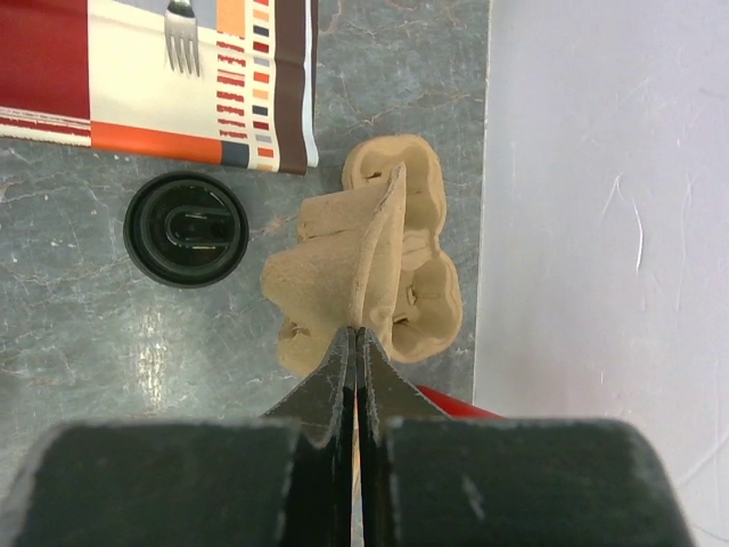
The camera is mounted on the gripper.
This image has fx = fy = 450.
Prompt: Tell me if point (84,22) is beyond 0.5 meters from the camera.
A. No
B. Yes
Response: A

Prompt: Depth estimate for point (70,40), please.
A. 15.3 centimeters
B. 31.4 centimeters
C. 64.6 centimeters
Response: B

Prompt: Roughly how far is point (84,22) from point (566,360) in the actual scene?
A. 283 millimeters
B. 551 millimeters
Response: B

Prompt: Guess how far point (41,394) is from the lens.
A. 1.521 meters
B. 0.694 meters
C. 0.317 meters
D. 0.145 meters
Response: C

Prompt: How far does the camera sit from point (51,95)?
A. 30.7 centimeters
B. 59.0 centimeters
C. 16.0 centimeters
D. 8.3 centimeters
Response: A

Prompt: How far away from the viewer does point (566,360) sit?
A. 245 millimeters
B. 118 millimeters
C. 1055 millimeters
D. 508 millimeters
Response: D

